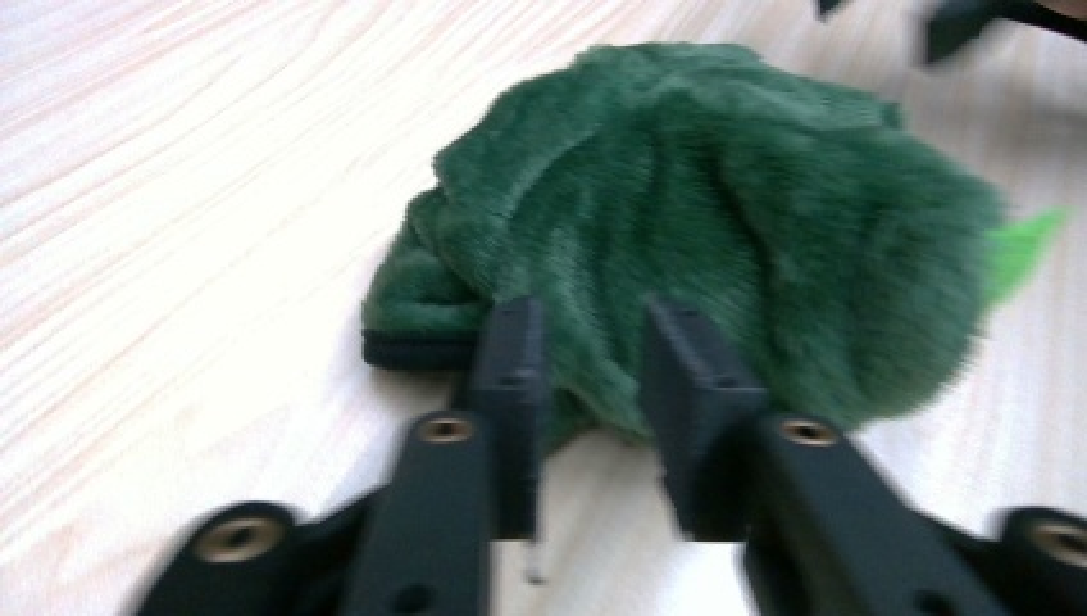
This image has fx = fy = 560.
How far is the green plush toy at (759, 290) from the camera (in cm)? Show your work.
Actual span ≈ 13.2 cm
Opposite edges: (445, 151), (951, 375)
Apparent span = √((951 - 445)² + (375 - 151)²) = 553 px
Depth = focal length · actual span / apparent span = 560 · 13.2 / 553 = 13.4 cm
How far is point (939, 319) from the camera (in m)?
0.10
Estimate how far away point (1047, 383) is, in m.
0.19
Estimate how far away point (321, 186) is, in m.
0.21
